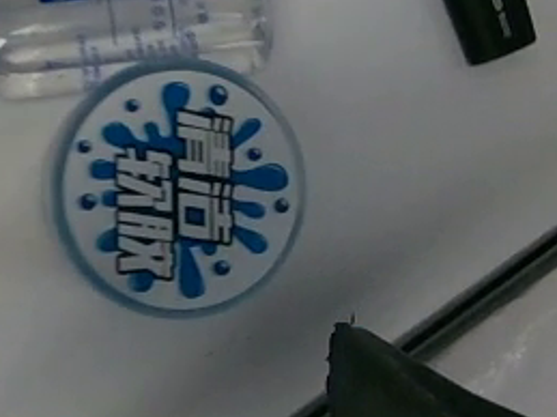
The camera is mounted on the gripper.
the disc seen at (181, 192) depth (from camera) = 20.5 cm
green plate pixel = not visible
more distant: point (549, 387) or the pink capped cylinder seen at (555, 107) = not visible
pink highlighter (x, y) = not in view
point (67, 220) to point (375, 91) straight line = 13.4 cm
